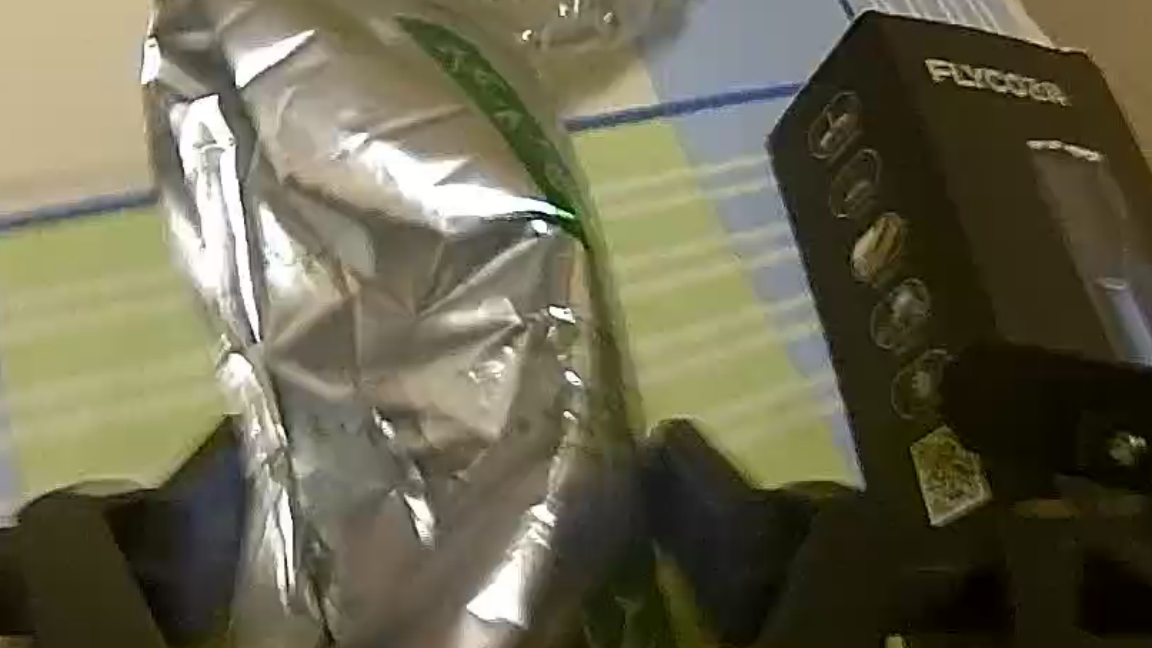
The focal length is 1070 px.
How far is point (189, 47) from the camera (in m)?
0.156
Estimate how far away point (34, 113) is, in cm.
19.1
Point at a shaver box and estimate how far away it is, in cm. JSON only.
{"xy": [969, 187], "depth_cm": 18.3}
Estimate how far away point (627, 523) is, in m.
0.128
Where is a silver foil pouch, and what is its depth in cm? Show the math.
Location: (366, 174)
Edge pixels: (216, 330), (603, 279)
Apparent size = sqrt((603 - 216)^2 + (330 - 279)^2) = 390 px
Actual size: about 5.3 cm
Distance = focal length * actual size / apparent size = 1070 * 5.3 / 390 = 14.5 cm
